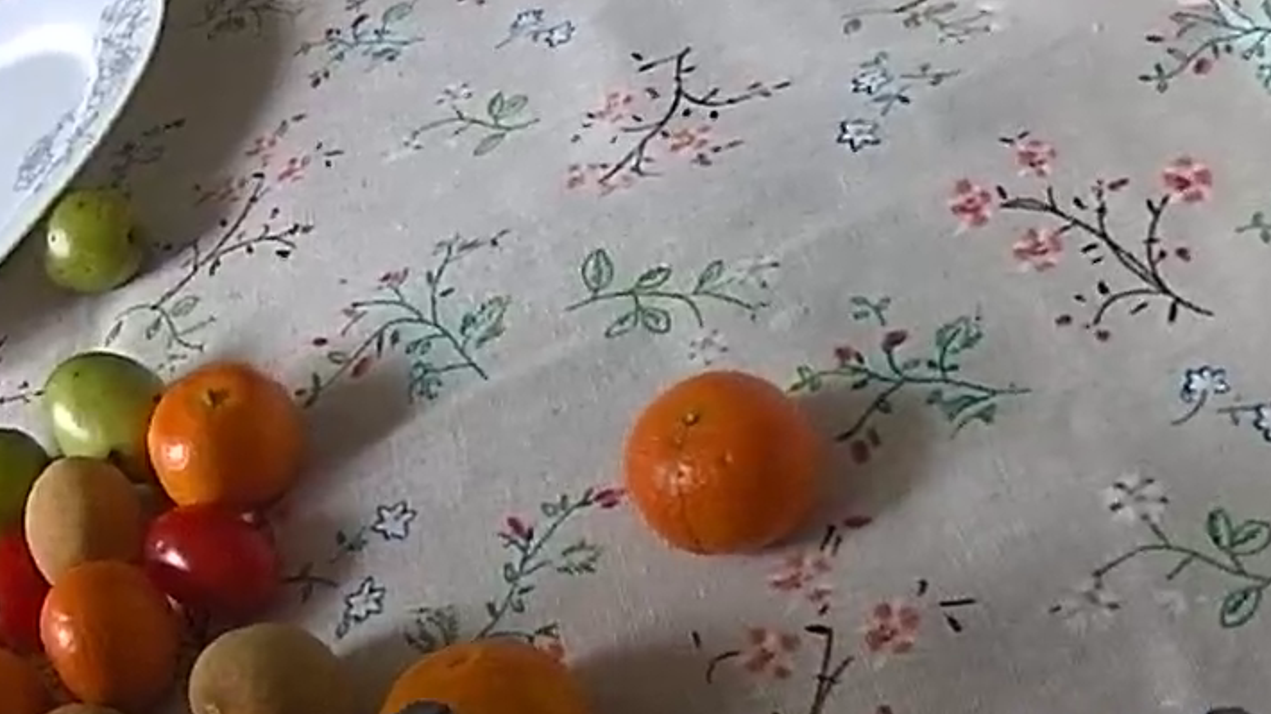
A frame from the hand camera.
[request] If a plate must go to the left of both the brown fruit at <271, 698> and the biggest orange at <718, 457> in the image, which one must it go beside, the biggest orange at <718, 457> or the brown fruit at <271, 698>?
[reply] the brown fruit
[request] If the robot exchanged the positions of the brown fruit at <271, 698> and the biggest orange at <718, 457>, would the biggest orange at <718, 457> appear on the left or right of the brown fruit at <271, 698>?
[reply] left
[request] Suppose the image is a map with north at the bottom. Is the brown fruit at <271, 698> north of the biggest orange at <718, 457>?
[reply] yes
